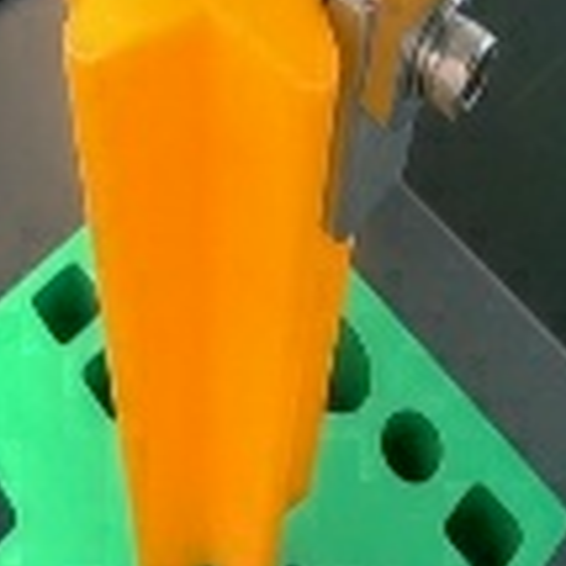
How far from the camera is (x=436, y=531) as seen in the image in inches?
14.00

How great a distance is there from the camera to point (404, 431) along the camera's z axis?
1.277ft

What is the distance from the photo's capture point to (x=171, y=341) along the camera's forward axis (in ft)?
0.49

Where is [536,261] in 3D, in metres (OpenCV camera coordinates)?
(0.134, -0.009, 0.451)

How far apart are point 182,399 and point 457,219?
34.2cm

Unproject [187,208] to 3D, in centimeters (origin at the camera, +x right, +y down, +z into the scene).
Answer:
(-1.5, -0.9, 13.1)

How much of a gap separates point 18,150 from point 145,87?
15.65 inches

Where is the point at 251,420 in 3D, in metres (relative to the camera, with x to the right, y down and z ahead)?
(-0.006, 0.020, 0.162)

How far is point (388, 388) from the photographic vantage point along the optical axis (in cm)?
38.2

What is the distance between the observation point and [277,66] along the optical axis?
0.11 metres

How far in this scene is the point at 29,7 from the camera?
533 mm

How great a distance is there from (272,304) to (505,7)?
0.30 metres

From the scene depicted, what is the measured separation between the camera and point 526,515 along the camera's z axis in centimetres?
36.3

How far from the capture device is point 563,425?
439 millimetres

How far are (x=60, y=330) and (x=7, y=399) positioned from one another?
57mm

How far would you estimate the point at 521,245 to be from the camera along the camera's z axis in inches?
17.90
